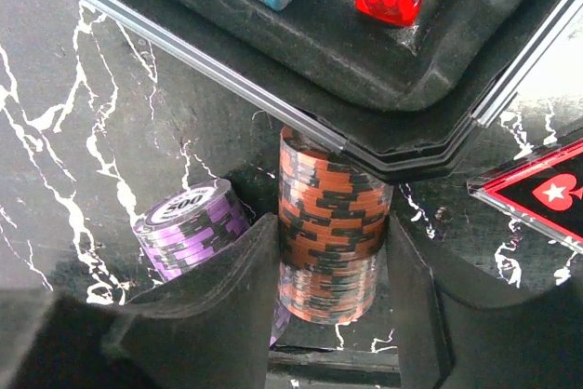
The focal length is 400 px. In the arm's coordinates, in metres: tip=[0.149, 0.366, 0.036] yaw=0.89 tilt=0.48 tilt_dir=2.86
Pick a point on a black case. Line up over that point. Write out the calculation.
Black case: pixel (406, 146)
Where the gripper would land: (335, 221)
Error right in the picture ~ 0.024 m
Error up in the picture ~ 0.043 m
Picture right, in the arm's axes = (cos(yaw), sin(yaw)) = (cos(0.89), sin(0.89)) = (0.629, 0.777)
Picture up, in the arm's axes = (-sin(yaw), cos(yaw)) = (-0.777, 0.629)
Move = error right * picture right + error up * picture up = 0.024 * (0.629, 0.777) + 0.043 * (-0.777, 0.629) = (-0.018, 0.046) m
Goal = tip + move = (0.149, 0.366) + (-0.018, 0.046) = (0.131, 0.412) m
Length of the move = sqrt((-0.018)**2 + 0.046**2) = 0.049 m
Already lined up (within 0.02 m)? 0.049 >= 0.02, so no
